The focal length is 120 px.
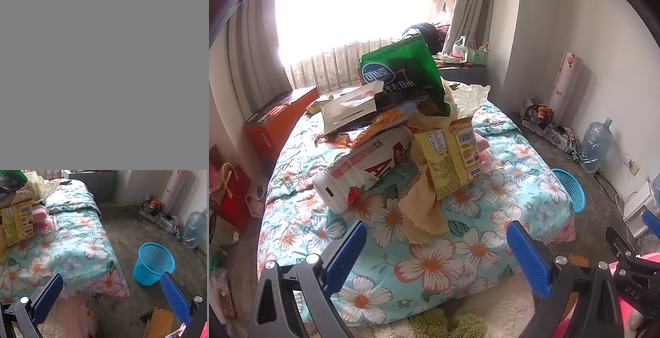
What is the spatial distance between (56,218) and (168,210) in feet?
4.71

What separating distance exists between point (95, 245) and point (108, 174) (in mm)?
1203

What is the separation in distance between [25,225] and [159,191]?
5.774 ft

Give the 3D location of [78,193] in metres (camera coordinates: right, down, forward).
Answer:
(-0.106, -0.243, 0.442)

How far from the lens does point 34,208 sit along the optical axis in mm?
275

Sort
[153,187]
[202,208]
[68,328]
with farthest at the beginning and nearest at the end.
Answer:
[153,187]
[202,208]
[68,328]

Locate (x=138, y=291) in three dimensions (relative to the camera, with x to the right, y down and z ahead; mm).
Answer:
(234, 260, 763)

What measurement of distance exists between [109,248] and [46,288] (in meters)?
0.23

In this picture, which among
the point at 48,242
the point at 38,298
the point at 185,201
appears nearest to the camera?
the point at 38,298

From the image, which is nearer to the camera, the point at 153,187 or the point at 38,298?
the point at 38,298

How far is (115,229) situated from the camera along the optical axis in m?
1.12

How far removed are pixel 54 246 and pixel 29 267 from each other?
81 millimetres

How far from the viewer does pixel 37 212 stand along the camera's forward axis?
0.27 meters

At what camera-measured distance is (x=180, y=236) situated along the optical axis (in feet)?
3.89

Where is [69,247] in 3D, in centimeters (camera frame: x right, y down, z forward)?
(-7.7, -1.4, 26.7)

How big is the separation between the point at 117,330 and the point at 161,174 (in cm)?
182.6

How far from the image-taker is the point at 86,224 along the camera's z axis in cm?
33.7

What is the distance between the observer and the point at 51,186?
315mm

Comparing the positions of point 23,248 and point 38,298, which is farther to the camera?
point 23,248

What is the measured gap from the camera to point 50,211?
1.142 ft

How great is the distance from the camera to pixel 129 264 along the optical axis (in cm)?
89.1

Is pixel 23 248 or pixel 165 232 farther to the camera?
pixel 165 232

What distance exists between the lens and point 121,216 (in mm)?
1300
